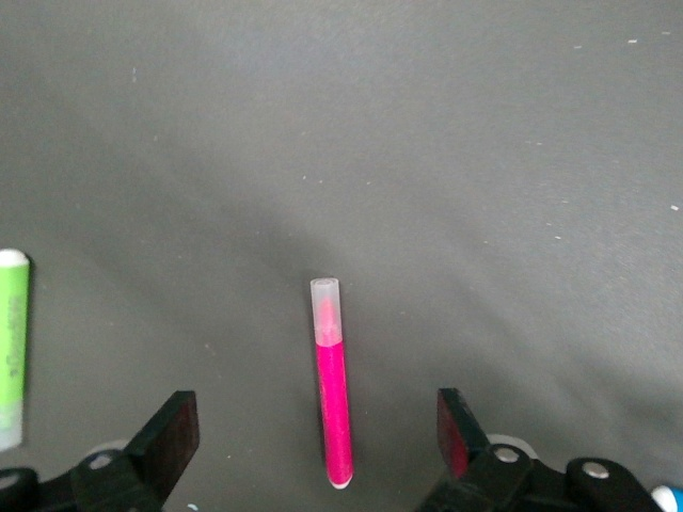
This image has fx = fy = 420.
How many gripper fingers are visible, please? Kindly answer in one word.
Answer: Two
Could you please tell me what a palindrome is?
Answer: A palindrome is a word or phrase that reads the same forwards and backwards, such as "level".
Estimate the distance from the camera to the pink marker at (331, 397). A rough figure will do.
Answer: 0.23 m.
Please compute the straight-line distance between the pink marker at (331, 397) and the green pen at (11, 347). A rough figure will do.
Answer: 0.19 m.
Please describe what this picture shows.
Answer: A bright pink marker with a translucent cap lies on a dark grey surface between two black gripper fingers, with a green marker at the left edge and part of a blue and white object in the bottom right corner.
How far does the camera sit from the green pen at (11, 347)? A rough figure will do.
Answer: 0.24 m.
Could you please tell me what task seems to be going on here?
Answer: The gripper seems to be getting ready to pick up a marker.
